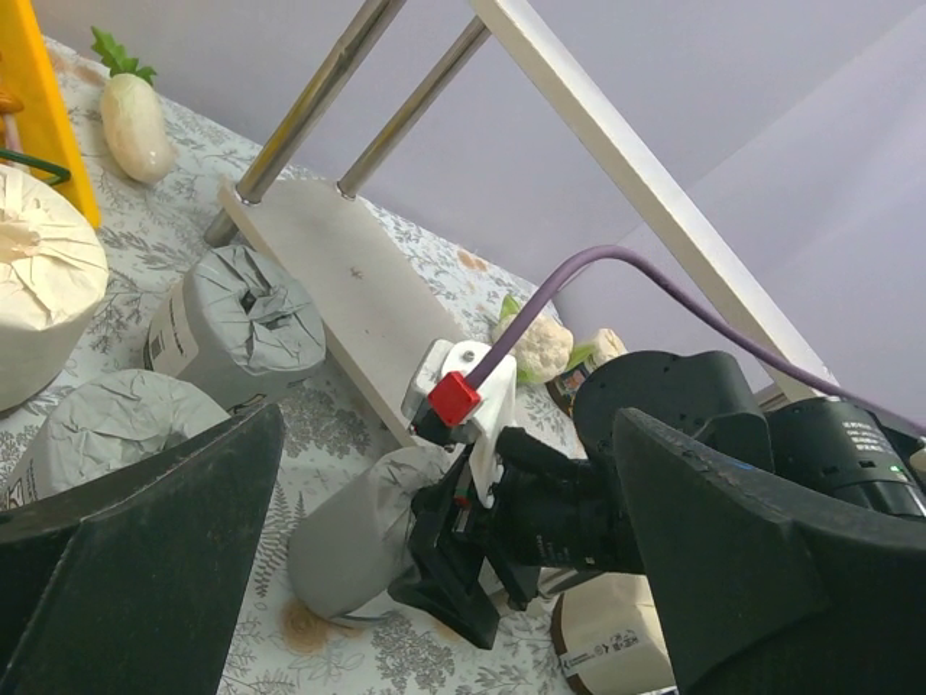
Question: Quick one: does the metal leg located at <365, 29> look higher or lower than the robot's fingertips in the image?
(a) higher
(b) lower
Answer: (a)

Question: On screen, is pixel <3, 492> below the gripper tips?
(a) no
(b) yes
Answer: (b)

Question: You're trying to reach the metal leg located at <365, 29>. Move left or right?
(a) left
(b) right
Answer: (a)

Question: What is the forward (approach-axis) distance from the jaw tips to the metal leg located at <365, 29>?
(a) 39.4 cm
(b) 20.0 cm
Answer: (a)

